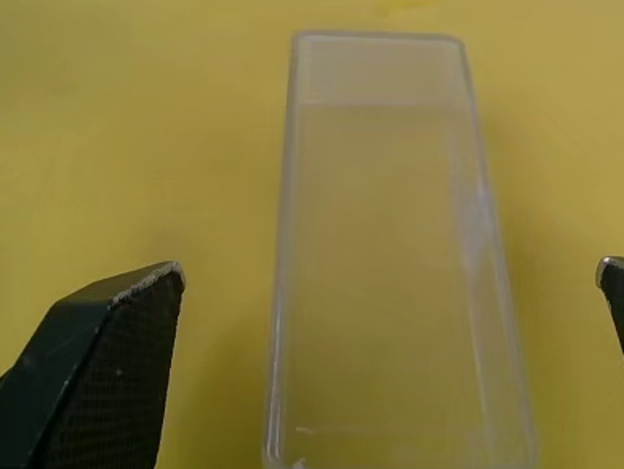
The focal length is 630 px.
Query: How far away from the viewer does the point at <136, 392> sit in cm? Answer in JSON.
Result: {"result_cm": 7.8}
Query: Taking 10 cm as the threshold, is the point at <16, 402> beyond it from the camera? Answer in JSON.
Result: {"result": false}
Query: Say which is more distant from the camera: the point at <544, 226> or the point at <60, 410>. Answer in JSON.
Result: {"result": "point at <544, 226>"}
Query: Depth check: is the point at <143, 362> in front of the point at <5, 309> from the camera's point of view? Answer in JSON.
Result: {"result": true}
Query: is the camera less than 4.7 cm away from the point at <284, 316>
Answer in JSON.
Result: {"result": false}
Query: distance the point at <16, 402> and the point at <136, 392>
Give it in cm. Answer in JSON.
Result: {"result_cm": 1.8}
